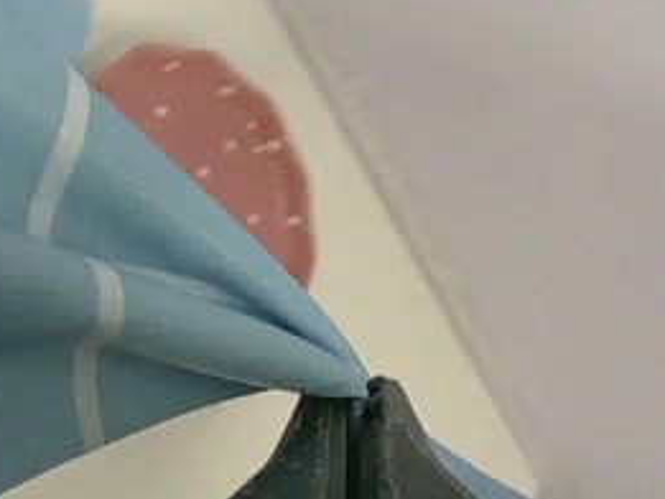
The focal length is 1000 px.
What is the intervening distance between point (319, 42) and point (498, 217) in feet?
0.560

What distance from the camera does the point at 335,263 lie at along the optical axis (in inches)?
26.52

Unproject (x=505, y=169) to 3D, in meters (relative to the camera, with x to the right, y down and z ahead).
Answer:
(0.115, -0.053, 0.656)

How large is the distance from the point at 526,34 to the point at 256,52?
169mm

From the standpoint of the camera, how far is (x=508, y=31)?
588mm

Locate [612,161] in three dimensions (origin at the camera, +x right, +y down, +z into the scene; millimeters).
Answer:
(175, -54, 614)

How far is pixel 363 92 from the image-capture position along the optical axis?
0.670m

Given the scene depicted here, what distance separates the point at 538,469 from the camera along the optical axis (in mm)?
861

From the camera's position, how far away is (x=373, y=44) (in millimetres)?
639

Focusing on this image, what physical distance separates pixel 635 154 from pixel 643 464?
1.015ft

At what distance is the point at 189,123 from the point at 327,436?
47.2cm

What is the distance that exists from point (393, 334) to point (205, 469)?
0.200 metres

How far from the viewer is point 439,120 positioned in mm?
656

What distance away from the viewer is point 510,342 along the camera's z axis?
0.768 metres

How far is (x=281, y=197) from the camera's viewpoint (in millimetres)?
617

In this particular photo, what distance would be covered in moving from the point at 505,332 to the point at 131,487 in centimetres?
34.3

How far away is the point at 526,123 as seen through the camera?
0.625m

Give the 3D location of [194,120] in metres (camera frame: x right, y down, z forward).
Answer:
(-0.078, -0.073, 0.572)
